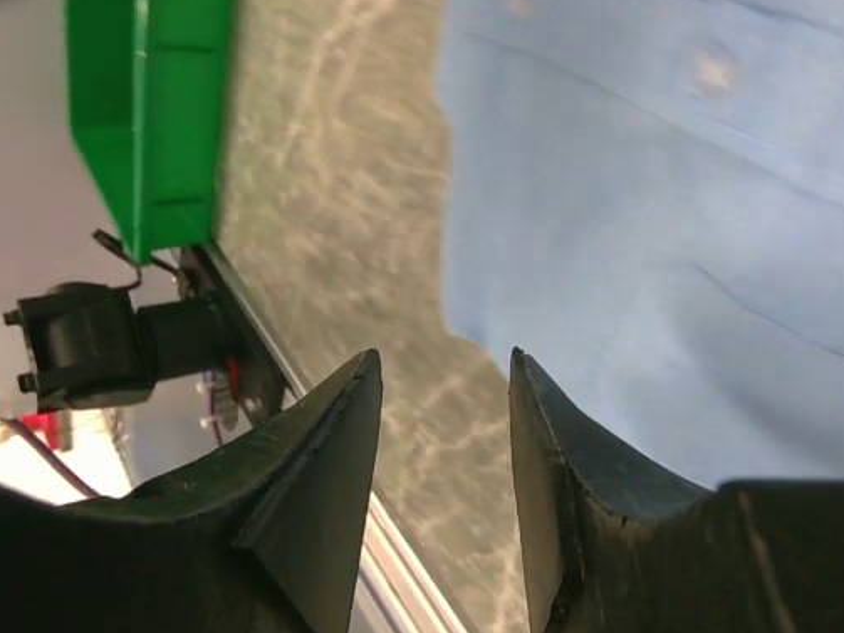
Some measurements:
the blue cloth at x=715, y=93 distance along gripper axis ... 9.4 centimetres
the blue cloth left-right relation to gripper ... Right
